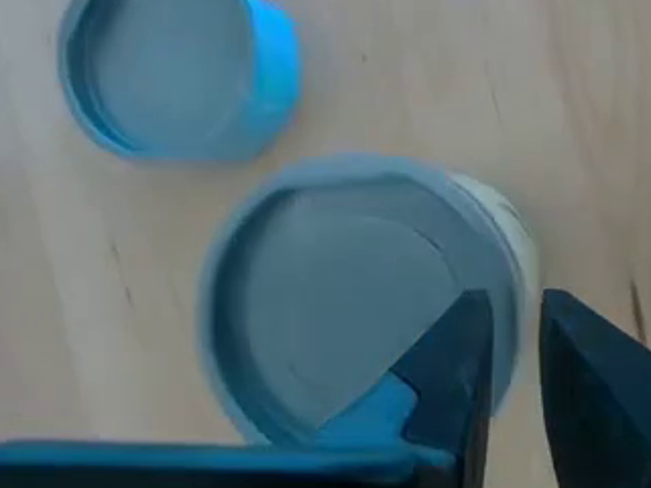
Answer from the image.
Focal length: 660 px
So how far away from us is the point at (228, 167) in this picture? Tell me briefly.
Roughly 234 millimeters.

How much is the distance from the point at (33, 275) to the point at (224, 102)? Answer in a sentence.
They're about 110 millimeters apart.

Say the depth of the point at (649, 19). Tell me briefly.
181 millimeters from the camera.

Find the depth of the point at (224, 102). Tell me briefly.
Estimated at 205 millimeters.

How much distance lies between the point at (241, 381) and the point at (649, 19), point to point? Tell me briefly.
About 153 millimeters.

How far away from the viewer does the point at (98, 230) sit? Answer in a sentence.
Its depth is about 254 millimeters.

